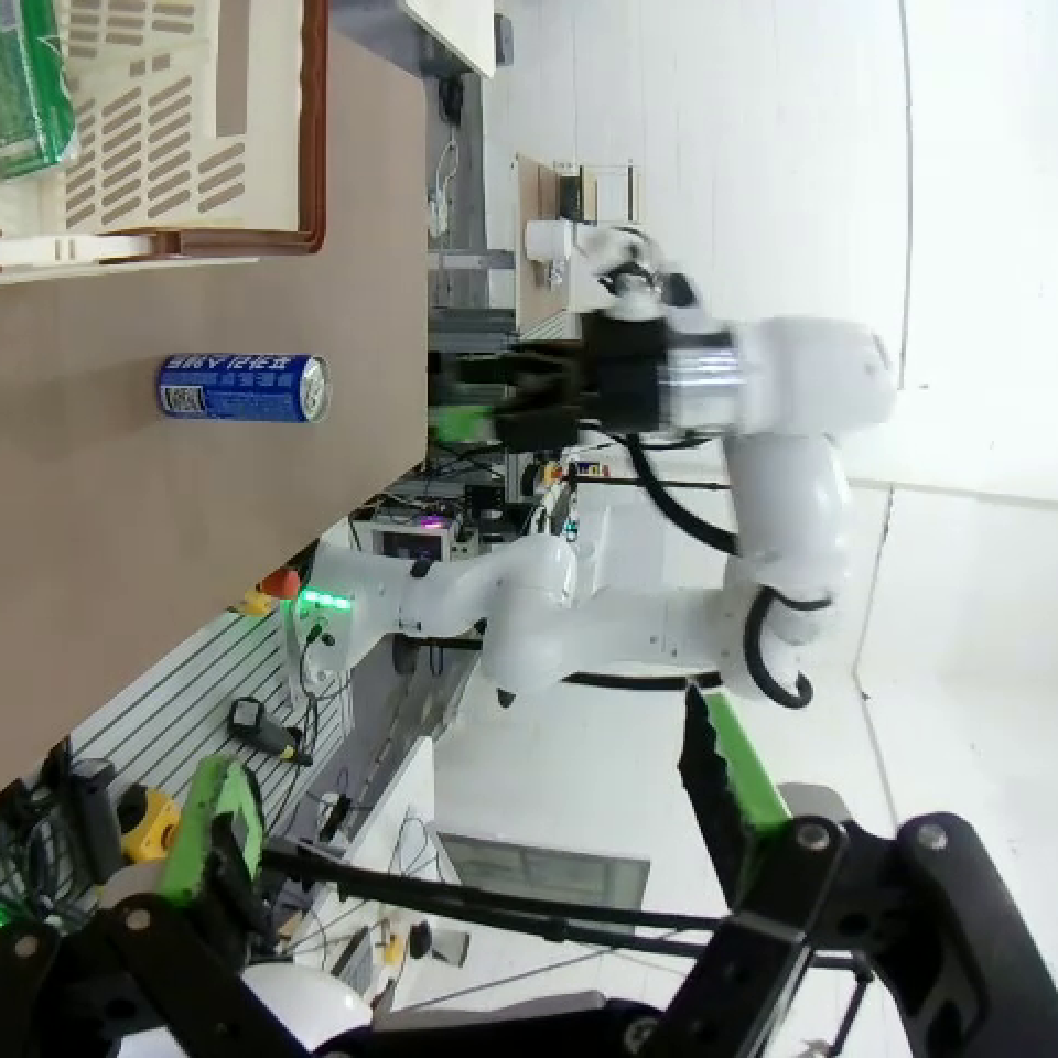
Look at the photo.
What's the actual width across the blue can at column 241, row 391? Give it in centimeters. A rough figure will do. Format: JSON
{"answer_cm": 5}
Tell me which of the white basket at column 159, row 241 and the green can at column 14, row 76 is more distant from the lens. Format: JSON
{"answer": "green can"}
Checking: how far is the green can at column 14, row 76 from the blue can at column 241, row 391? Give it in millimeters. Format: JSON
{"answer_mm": 289}
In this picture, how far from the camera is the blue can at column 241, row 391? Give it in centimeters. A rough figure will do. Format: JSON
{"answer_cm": 58}
